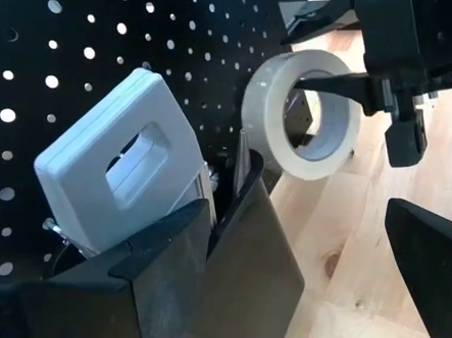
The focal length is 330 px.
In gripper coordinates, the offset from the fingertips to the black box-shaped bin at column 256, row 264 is 0.019m left, 0.057m down and 0.047m forward.
